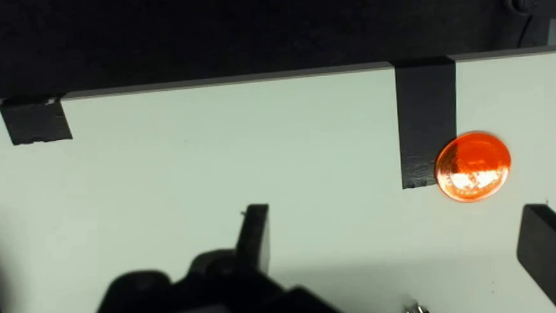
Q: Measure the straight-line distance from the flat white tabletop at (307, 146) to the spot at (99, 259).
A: About 22.3 cm.
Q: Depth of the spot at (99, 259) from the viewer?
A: About 44.3 cm.
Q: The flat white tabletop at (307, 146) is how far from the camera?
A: About 40.1 cm.
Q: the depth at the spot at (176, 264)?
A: About 44.5 cm.
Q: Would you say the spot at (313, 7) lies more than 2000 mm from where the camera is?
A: Nope.
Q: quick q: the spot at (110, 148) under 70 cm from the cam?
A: Yep.
